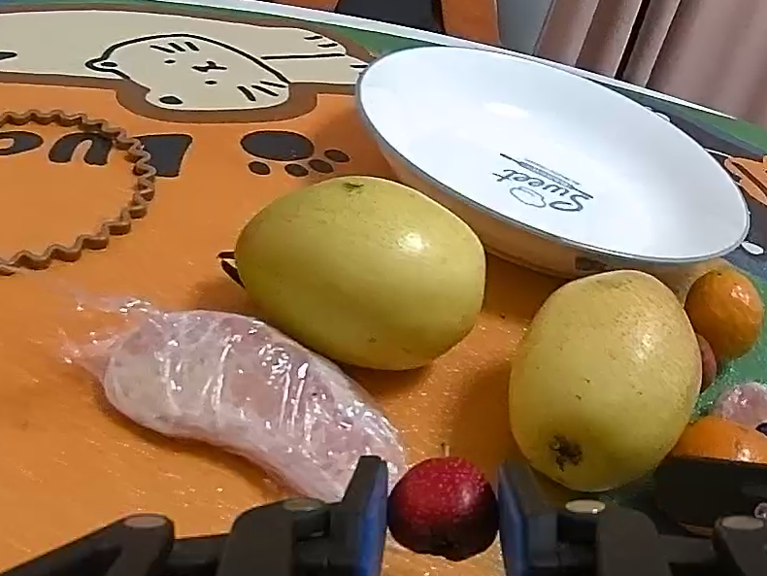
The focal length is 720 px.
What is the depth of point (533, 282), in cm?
31.4
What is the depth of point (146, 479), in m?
0.19
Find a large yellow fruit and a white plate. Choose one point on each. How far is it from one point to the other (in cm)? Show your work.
Large yellow fruit: at (364, 271), depth ≈ 21.6 cm
White plate: at (569, 179), depth ≈ 38.9 cm
Gap across the image ≈ 10.9 cm
Depth gap = 38.9 − 21.6 = 17.3 cm
Straight-line distance = √(gap across the image² + depth gap²) = √(10.9² + 17.3²) = 20.4 cm
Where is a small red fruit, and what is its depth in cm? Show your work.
Location: (440, 503)
Edges: (442, 457), (442, 556)
Size in the image = 556 − 457 = 99 px
Actual size ≈ 1.9 cm
Distance = focal length × actual size ÷ size in the image = 720 × 1.9 ÷ 99 = 13.8 cm
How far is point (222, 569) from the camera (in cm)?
8.2
